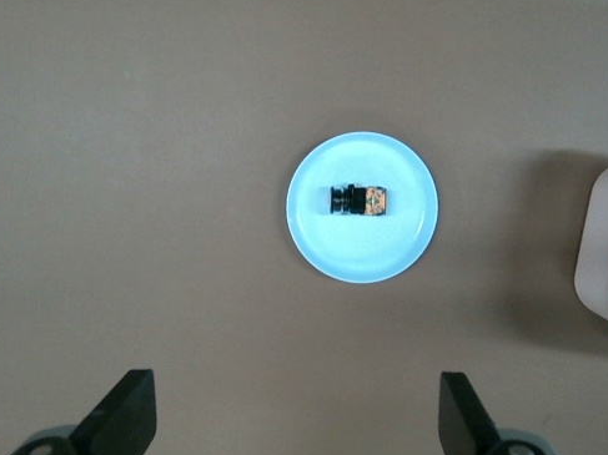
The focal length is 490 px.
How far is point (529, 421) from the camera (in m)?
0.64
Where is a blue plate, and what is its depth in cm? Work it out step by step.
Pixel: (357, 248)
Edges: (286, 207), (437, 207)
Size in pixels = 437 - 286 = 151 px
Real size ~ 18.7 cm
Depth = focal length * real size / size in pixels = 490 * 18.7 / 151 = 60.7 cm
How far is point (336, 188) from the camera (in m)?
0.60
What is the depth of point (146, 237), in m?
0.61
